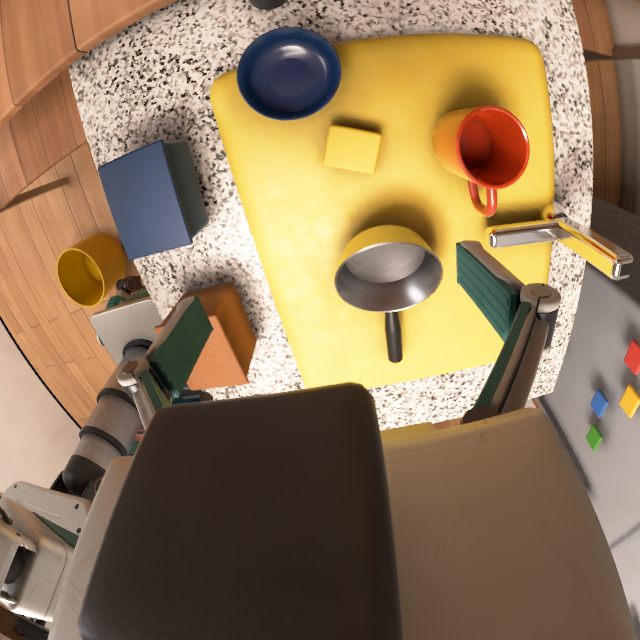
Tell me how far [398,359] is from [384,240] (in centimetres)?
20.2

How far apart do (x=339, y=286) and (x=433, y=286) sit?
0.355 feet

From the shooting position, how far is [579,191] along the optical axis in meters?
0.336

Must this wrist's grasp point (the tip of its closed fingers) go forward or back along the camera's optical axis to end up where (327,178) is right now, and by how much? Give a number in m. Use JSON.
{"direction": "forward", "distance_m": 0.157}

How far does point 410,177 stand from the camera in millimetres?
325

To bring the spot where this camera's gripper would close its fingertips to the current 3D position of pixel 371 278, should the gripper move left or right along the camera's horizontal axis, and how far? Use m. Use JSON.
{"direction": "right", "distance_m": 0.060}

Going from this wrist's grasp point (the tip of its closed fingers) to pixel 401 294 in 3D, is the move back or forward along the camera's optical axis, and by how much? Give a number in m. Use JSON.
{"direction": "forward", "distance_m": 0.214}

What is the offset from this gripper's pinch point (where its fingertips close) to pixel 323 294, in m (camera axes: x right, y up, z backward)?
(0.001, 0.014, -0.238)

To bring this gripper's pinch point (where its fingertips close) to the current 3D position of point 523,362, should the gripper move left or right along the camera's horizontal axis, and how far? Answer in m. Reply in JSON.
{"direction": "right", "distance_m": 0.060}

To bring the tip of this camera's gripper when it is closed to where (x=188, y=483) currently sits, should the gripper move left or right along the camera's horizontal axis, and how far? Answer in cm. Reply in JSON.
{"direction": "left", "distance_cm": 1.7}

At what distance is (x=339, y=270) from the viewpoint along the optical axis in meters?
0.324

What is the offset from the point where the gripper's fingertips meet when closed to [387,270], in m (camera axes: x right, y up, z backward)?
(0.078, 0.041, -0.205)

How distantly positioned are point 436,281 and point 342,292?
108 mm

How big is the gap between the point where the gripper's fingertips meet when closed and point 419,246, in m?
0.160

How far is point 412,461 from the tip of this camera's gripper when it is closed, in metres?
0.132

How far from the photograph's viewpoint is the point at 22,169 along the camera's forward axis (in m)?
0.649

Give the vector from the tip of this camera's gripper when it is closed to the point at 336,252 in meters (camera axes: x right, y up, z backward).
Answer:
(0.016, 0.063, -0.206)

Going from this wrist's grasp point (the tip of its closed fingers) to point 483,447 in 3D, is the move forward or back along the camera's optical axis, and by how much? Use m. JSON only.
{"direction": "back", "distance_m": 0.127}

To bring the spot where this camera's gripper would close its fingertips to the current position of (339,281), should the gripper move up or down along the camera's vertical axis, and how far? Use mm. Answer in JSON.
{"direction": "up", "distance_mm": 24}

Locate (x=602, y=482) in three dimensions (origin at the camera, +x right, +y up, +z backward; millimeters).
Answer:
(739, -425, -527)
